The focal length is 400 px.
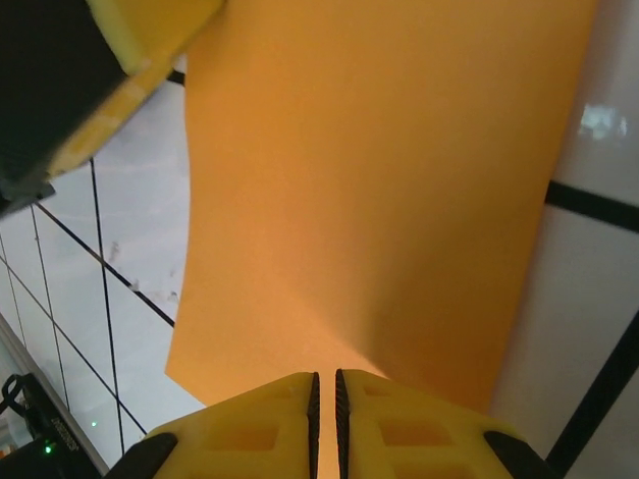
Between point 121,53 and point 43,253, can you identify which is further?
point 43,253

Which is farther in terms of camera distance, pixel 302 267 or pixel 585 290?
pixel 302 267

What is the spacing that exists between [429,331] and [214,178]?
7.9 centimetres

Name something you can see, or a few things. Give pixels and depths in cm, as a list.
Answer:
- paper (371, 177): 9.0 cm

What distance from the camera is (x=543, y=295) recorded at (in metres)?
0.07

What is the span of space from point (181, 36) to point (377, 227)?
0.203ft

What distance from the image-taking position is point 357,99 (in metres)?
0.09

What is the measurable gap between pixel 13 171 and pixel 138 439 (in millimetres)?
222

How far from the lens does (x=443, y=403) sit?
7.2cm

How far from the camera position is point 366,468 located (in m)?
0.06

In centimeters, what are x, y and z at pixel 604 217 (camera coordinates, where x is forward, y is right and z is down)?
(6.3, 4.5, -0.3)

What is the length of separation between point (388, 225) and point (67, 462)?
399 millimetres

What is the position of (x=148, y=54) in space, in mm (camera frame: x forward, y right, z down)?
(83, -35, -38)

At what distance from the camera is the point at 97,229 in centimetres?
20.0

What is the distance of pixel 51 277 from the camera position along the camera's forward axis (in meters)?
0.28

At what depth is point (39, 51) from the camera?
76 millimetres

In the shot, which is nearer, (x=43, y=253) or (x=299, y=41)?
(x=299, y=41)

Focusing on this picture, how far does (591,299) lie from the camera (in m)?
0.07
